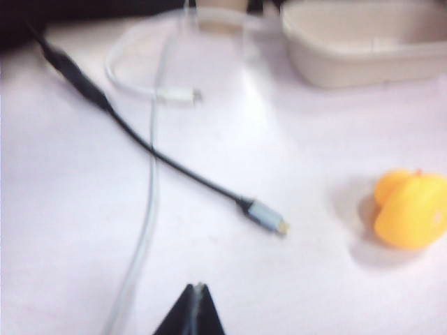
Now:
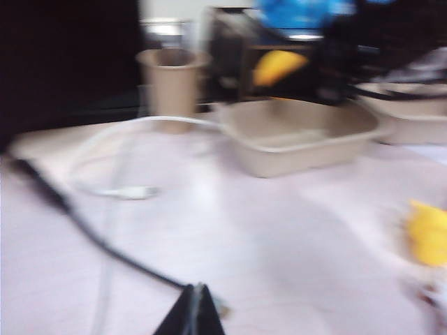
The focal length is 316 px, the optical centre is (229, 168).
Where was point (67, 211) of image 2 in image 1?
[107, 109]
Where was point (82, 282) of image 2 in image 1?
[127, 183]
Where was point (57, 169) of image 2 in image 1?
[94, 64]
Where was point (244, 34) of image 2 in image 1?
out of view
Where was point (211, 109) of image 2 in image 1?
[264, 9]
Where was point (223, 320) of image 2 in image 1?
[280, 237]
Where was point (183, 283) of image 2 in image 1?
[235, 195]
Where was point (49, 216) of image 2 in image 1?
[89, 113]
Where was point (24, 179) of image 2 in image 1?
[59, 72]
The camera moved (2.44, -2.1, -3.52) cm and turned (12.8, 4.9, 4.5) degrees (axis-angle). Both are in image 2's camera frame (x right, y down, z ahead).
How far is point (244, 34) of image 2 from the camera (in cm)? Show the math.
Same point in image 1: out of view, so can't triangulate
Estimated depth: about 38.7 cm
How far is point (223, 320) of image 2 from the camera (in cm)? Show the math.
Same point in image 1: (280, 237)
Lens distortion: small
Corrected for the turn = (280, 237) rotated by (-12.8, -4.9, -4.5) degrees = (264, 311)
Shift in x = 264 - 223 = 41 px
Pixels from centre = 264 - 229 = 35 px
Depth = (focal length * move right - pixels from centre * move ahead) / shift = (316 * 2.44 - 35 * (-3.52)) / 41 = (771.04 - (-123.2)) / 41 = 894.24 / 41 = 21.8 cm
